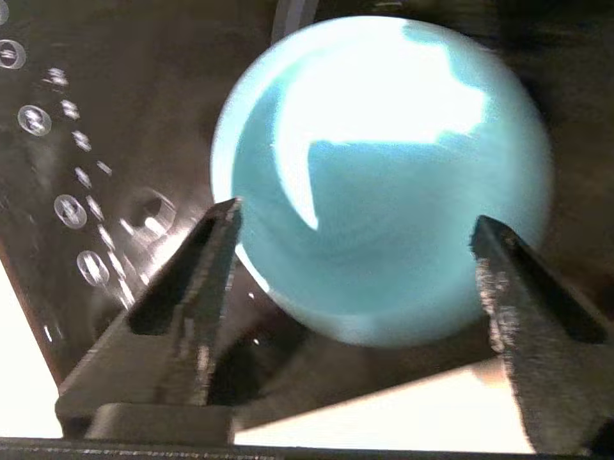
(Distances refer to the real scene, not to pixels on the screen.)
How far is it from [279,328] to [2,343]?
0.169 meters

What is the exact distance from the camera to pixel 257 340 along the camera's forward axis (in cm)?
24.4

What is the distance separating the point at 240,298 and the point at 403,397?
11.6 centimetres

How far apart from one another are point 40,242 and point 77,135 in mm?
68

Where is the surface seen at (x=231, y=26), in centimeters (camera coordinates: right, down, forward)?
(-3.7, -10.0, 20.5)

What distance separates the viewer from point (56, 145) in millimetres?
229

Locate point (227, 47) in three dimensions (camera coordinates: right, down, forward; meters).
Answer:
(-0.039, -0.090, 0.207)

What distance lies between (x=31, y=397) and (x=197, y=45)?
0.765 ft

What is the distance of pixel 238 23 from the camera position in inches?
8.06

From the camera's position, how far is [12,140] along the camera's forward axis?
23.2 centimetres

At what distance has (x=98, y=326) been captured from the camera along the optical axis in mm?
248

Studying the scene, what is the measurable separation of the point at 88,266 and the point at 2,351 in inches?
3.16

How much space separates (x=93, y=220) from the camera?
0.771ft

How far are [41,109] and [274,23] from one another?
13.3 cm

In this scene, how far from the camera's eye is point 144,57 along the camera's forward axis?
212mm

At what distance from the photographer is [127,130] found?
0.726ft

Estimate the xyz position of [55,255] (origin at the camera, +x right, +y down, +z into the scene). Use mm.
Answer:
(-145, 15, 243)

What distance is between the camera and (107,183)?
0.752ft
